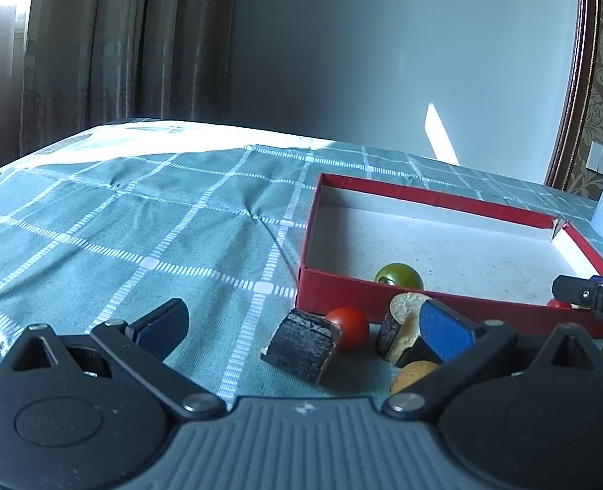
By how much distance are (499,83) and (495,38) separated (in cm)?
14.8

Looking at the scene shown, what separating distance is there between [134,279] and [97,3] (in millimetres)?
815

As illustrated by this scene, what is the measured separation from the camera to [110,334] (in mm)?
86

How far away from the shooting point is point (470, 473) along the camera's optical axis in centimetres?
4.2

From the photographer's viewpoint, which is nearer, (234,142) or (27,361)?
(27,361)

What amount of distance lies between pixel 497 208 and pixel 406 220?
0.389 ft

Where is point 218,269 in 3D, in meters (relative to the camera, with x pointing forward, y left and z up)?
(0.244, 0.059, -0.018)

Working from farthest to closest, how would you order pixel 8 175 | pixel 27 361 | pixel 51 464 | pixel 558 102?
pixel 558 102, pixel 8 175, pixel 27 361, pixel 51 464

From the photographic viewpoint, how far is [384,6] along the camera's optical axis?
3.024ft

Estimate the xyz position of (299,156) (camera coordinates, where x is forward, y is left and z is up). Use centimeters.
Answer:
(50.5, 0.3, 13.0)

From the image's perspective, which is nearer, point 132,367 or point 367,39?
point 132,367

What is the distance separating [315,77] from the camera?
1.103m

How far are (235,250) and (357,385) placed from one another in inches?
5.64

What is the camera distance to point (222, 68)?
1.173 meters

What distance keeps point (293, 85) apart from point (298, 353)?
3.774 ft

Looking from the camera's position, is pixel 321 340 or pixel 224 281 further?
pixel 224 281

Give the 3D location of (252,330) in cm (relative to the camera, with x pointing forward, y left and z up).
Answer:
(20.3, 2.9, -5.0)

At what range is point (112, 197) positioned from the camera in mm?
315

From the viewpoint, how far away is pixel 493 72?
2.891 feet

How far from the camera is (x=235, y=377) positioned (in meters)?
0.169

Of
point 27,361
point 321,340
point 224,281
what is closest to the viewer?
point 27,361

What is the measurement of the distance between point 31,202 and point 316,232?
29.3 cm

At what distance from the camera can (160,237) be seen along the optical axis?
271 millimetres
